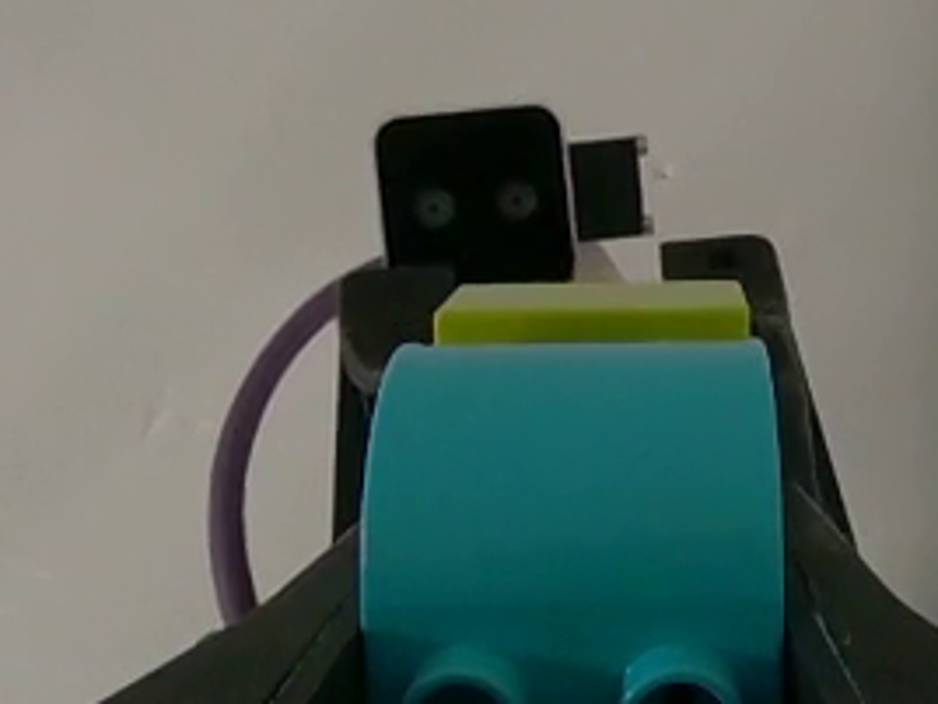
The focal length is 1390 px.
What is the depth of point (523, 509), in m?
0.10
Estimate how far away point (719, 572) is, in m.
0.10
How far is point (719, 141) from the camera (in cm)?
72.4
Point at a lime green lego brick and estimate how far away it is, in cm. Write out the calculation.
Position in the image: (701, 309)
Opposite edges: (438, 315), (746, 310)
Span in pixels = √((746 - 438)² + (315 - 310)²) = 308 px
True span ≈ 3.1 cm
Distance = focal length × true span / span in pixels = 1390 × 3.1 / 308 = 14.0 cm
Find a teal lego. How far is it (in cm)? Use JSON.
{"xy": [568, 555], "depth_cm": 10.3}
